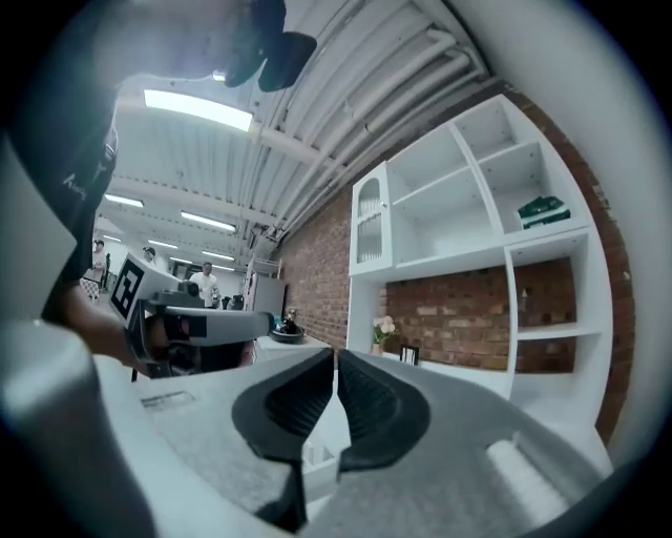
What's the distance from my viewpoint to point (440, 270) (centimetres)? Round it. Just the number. 65
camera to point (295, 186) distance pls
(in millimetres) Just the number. 2440
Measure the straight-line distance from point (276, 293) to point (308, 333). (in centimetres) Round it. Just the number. 117
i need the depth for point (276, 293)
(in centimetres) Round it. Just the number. 273
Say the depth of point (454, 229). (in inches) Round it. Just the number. 27
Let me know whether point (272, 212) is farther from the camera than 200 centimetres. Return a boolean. true
